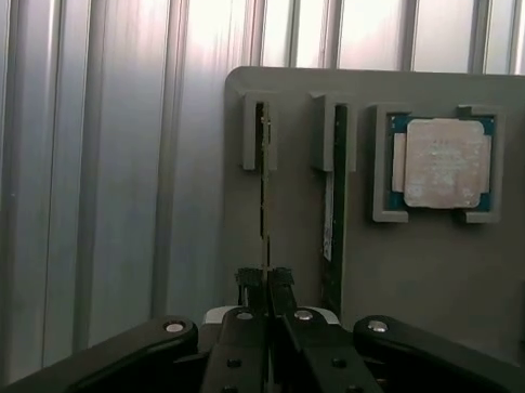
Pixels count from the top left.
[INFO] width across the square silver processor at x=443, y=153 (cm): 5
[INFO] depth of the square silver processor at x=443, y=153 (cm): 20
